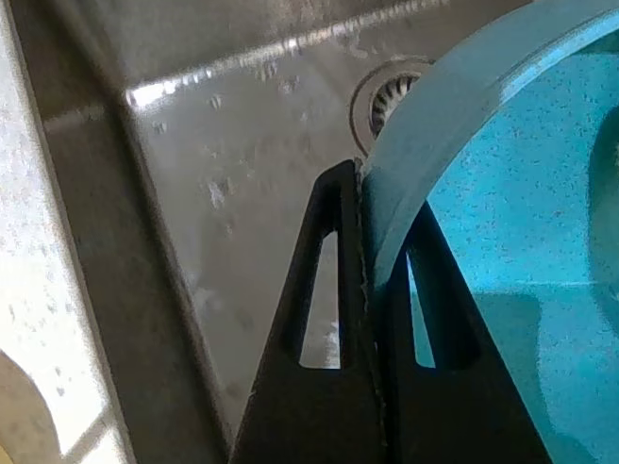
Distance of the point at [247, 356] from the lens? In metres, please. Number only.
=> 0.449
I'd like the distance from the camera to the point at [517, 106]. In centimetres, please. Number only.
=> 14.7
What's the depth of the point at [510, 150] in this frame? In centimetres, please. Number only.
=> 15.4
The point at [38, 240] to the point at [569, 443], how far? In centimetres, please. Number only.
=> 22.3
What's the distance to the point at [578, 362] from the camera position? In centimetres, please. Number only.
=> 16.8
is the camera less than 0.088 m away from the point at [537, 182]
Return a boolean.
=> false
